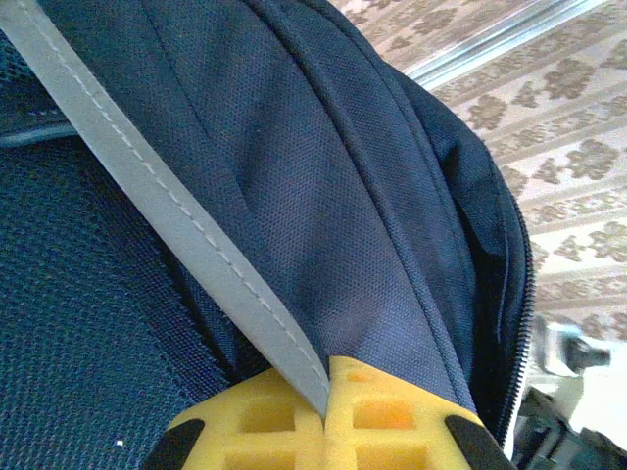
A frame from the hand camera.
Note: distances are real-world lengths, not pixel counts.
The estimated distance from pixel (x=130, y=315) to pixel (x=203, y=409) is 3.3 centimetres.
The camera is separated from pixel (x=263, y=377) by 7.8 centimetres.
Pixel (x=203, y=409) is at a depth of 6.7 centimetres.
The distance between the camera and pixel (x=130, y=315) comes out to 8.7 centimetres.
